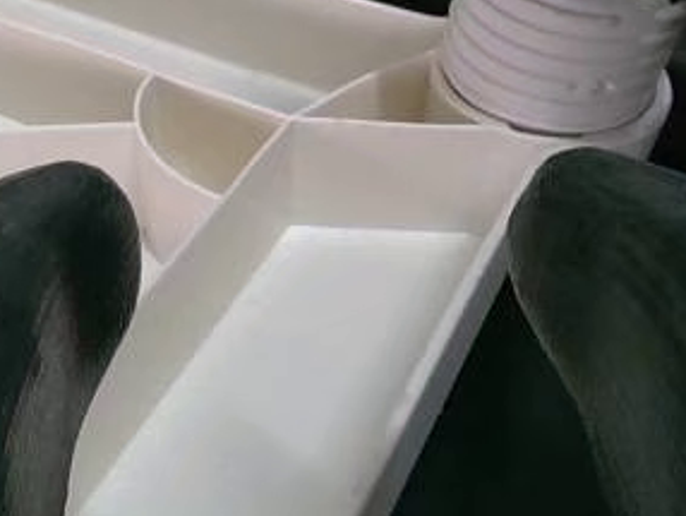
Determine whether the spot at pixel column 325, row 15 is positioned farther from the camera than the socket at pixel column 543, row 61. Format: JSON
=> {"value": true}
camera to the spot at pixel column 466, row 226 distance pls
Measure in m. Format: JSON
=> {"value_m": 0.198}
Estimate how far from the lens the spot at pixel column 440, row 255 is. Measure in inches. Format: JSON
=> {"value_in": 7.7}
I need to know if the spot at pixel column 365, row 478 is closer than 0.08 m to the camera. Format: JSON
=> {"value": false}
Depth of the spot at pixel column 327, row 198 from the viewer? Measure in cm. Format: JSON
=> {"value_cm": 19.7}
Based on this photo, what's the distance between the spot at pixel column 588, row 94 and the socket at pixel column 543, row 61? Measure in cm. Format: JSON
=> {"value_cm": 1.3}
